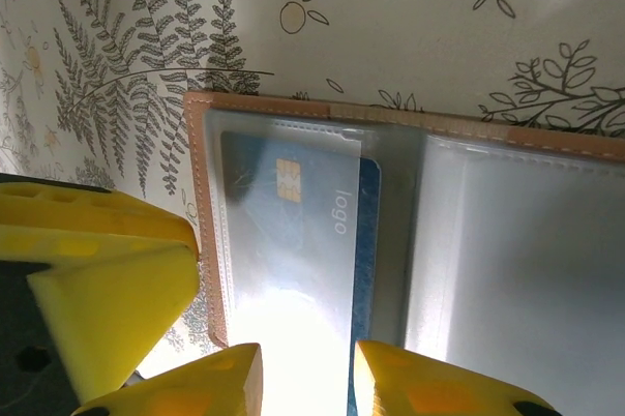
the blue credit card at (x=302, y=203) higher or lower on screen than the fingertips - higher
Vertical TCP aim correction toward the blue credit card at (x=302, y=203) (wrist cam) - up
